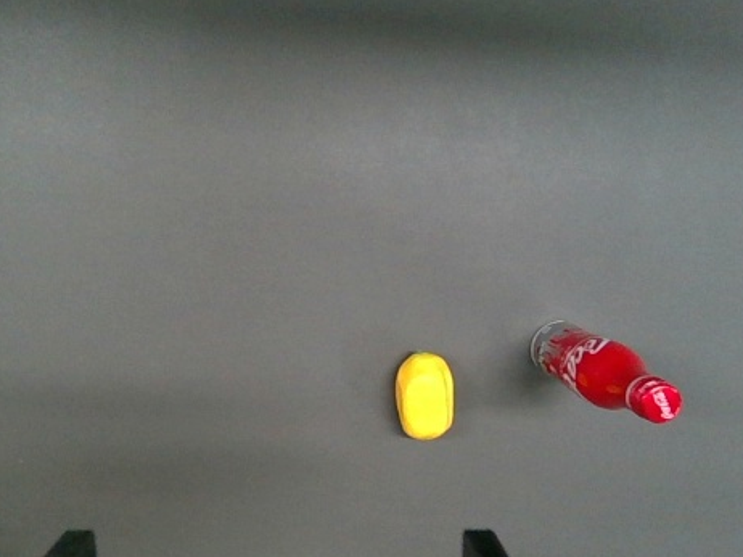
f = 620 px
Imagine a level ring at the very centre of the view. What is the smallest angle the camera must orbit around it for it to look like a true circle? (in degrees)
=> ~7°
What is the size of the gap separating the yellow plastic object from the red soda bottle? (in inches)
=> ~2.9 inches
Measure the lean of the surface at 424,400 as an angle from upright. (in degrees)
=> ~87°
